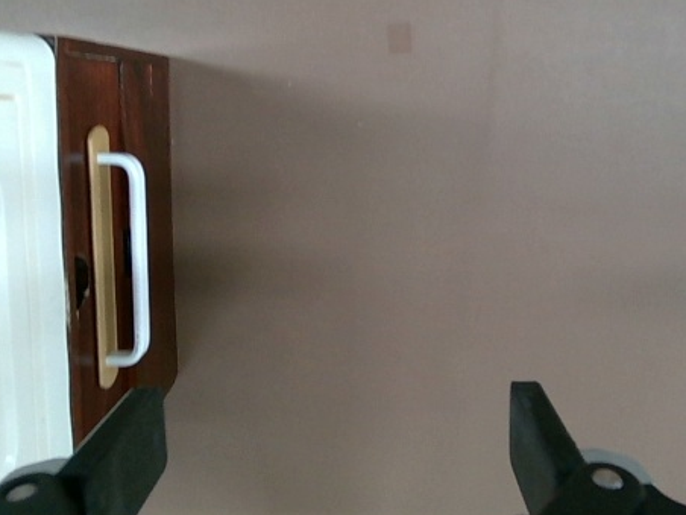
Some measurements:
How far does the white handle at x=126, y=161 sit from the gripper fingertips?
34.1 cm
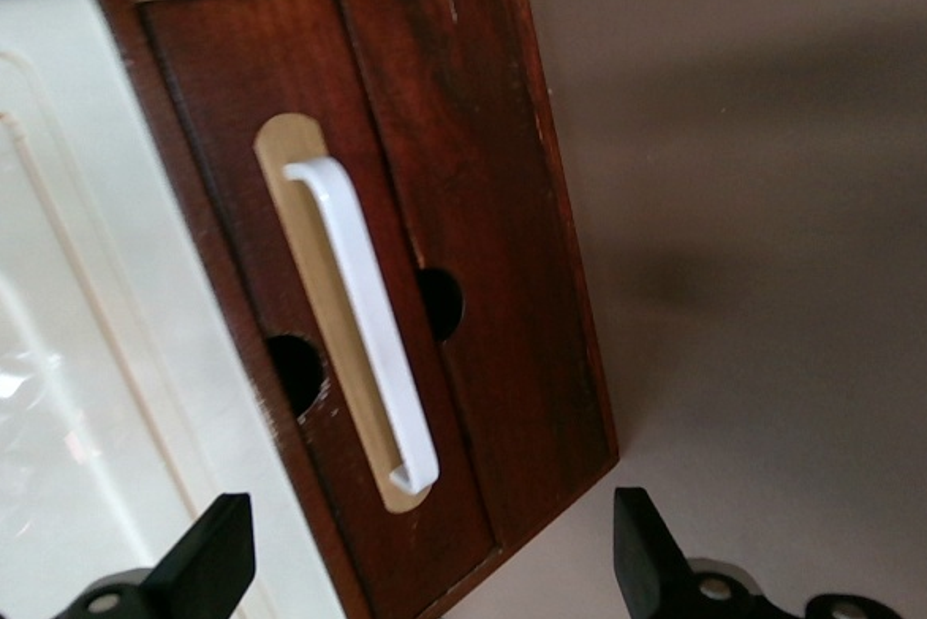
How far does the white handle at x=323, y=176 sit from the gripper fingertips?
13.4 cm
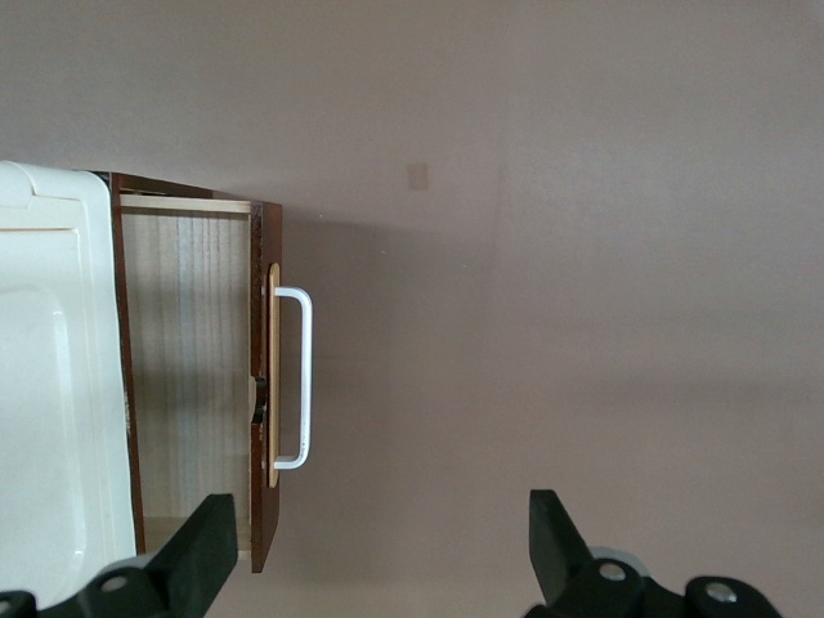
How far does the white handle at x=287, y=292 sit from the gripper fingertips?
29.3 cm
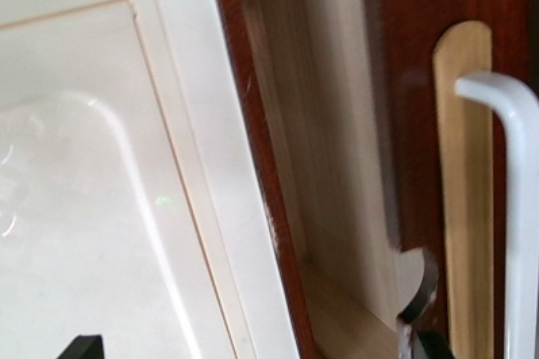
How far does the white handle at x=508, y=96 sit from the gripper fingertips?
11.7 cm
